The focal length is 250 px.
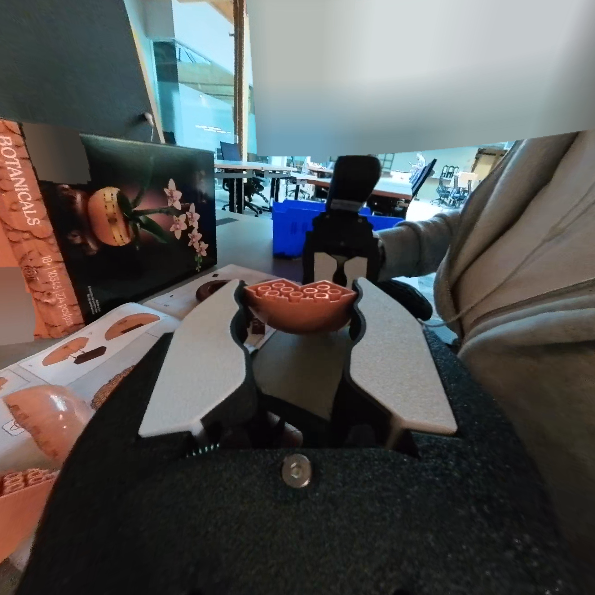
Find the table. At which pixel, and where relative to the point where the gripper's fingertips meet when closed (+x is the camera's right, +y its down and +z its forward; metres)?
(244, 254), offset (-0.116, -0.086, 0.406)

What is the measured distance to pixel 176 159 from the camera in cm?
32.9

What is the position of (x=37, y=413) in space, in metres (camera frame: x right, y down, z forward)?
(-0.162, 0.072, 0.155)

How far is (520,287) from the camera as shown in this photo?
15.7 centimetres

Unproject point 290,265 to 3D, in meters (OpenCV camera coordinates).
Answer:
(-0.015, -0.068, 0.526)

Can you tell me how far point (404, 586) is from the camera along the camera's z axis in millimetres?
37

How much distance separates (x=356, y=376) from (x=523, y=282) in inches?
6.01

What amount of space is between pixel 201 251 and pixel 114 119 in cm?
21.9

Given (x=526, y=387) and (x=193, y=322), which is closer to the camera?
(x=193, y=322)

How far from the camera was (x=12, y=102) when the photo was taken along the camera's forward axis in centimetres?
27.1

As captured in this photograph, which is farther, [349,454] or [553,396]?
[553,396]

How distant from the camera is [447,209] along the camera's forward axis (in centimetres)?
39.2

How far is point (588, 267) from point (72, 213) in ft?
1.26

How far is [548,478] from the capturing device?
113 mm

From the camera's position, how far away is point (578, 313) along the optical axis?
114mm

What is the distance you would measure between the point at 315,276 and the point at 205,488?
0.788 ft

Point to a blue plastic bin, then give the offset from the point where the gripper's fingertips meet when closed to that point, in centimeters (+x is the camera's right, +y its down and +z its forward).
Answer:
(289,225), offset (-1.6, -14.0, 37.1)

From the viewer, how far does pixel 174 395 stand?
2.72 inches

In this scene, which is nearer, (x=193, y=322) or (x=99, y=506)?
(x=99, y=506)
